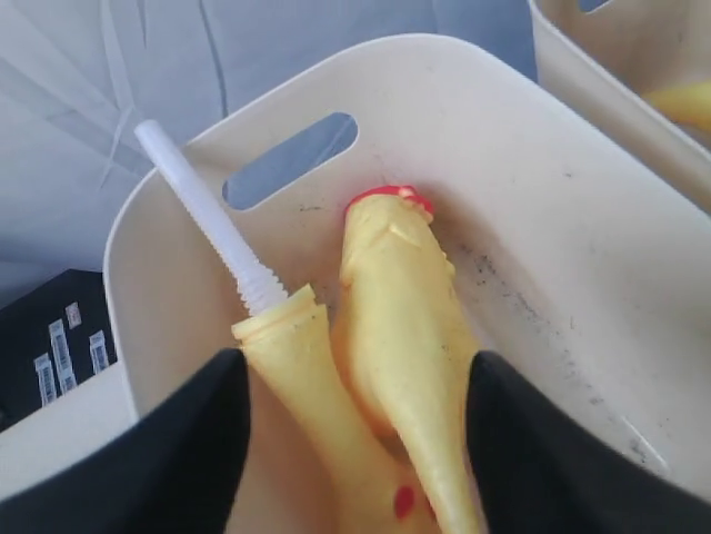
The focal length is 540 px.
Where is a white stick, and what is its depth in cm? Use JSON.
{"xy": [206, 211], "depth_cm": 23.1}
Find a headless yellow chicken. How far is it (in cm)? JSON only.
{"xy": [400, 300], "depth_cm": 24.2}
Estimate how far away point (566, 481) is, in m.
0.07
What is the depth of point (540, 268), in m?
0.28
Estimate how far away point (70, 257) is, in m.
0.54
